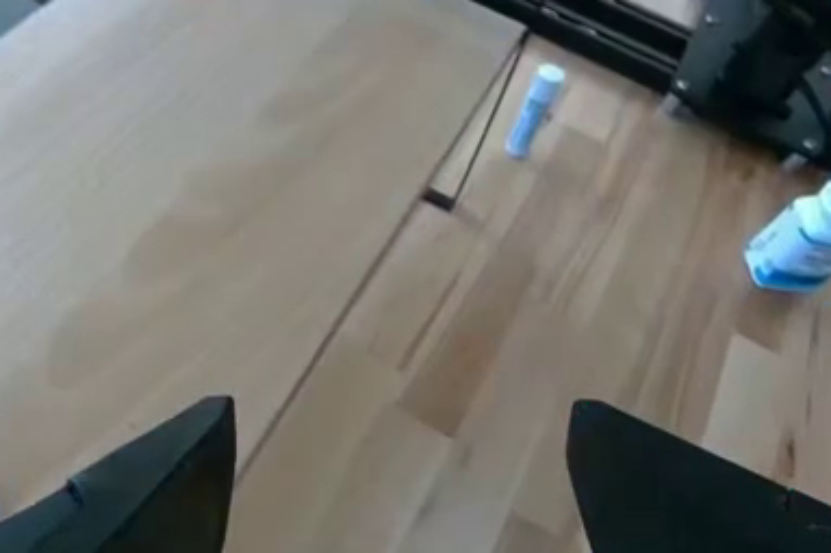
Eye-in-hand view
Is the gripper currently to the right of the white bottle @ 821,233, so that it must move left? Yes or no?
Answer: no
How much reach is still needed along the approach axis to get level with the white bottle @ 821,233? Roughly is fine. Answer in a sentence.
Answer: Along the gripper's pointing direction, the white bottle @ 821,233 lies ahead of the fingertips by 34cm.
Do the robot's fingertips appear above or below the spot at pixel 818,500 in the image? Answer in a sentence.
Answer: The robot's fingertips appear above the spot at pixel 818,500 in the image.
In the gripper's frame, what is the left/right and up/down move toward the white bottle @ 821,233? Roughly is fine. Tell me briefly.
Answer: Shift 29cm right and 5cm down.
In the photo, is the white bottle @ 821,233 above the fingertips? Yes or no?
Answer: Yes.
